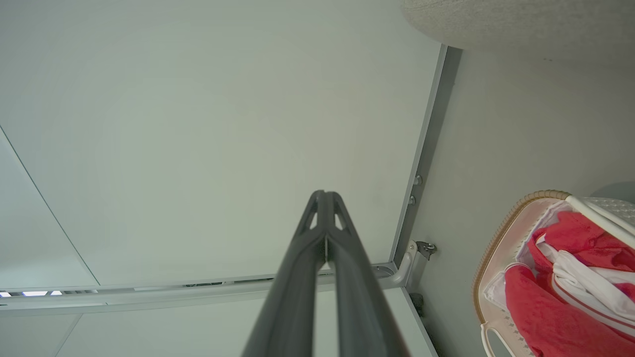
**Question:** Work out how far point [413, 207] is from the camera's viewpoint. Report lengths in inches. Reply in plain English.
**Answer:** That's 37 inches.

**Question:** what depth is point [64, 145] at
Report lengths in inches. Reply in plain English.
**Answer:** Roughly 24 inches from the viewpoint.

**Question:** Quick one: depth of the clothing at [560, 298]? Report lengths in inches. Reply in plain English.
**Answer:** Close to 12 inches.

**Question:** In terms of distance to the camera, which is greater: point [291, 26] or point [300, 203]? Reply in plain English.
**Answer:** Point [300, 203] lies farther out.

